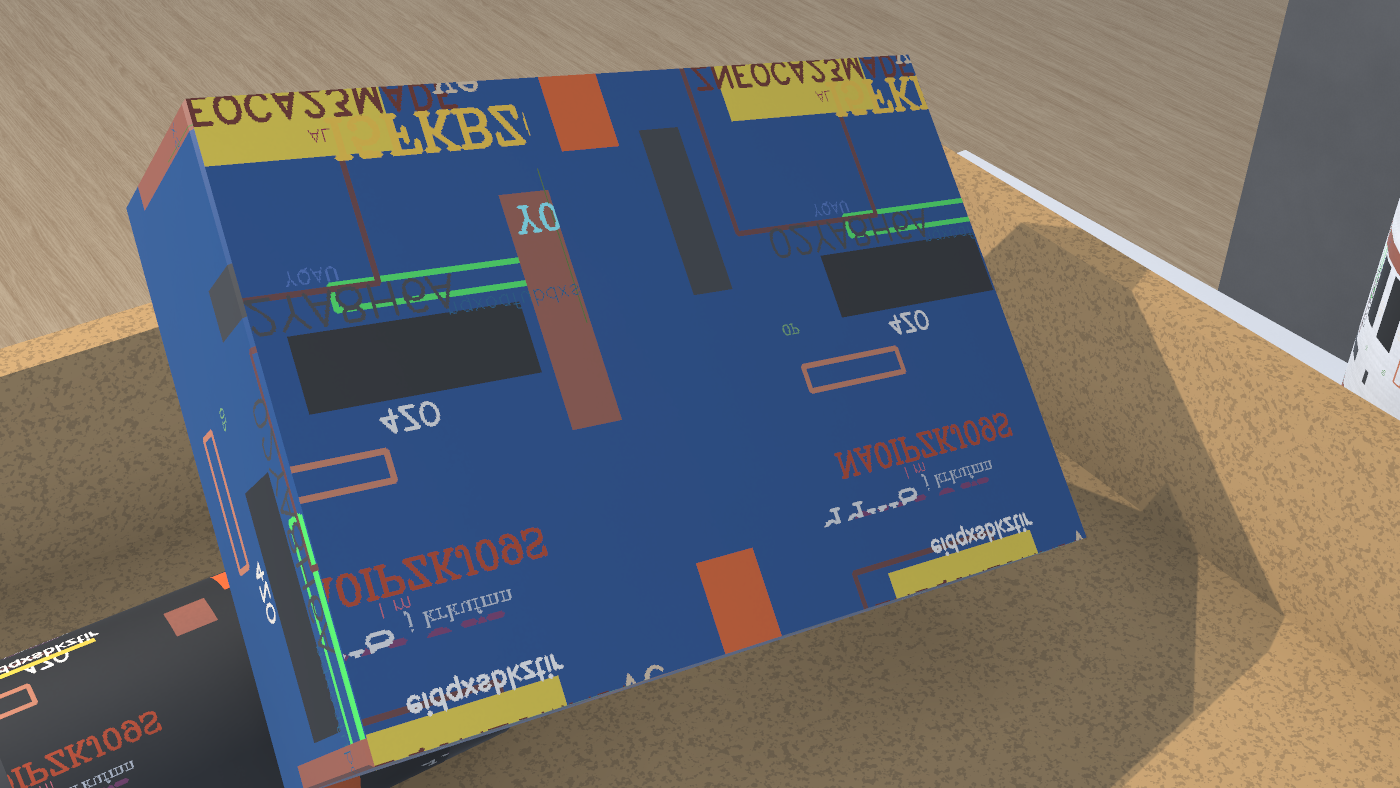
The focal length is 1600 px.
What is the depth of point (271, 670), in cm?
34.8
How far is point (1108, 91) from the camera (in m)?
2.84
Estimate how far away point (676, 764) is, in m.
0.43
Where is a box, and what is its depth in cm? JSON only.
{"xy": [577, 383], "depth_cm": 36.1}
